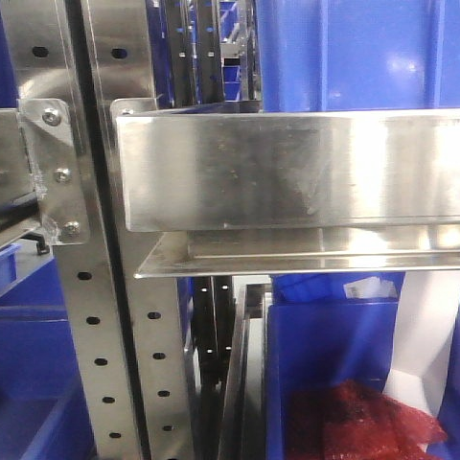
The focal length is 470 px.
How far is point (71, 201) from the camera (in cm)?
41.1
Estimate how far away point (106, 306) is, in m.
0.45
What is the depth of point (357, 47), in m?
0.28
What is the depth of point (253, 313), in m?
1.39
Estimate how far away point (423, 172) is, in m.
0.28
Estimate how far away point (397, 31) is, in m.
0.28
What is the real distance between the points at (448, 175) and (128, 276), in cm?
30.7
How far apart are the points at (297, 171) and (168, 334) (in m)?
0.27
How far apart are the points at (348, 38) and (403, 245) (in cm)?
14.0
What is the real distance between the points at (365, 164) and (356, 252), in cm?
7.1
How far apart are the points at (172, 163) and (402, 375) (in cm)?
77.2
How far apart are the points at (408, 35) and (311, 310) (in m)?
0.68
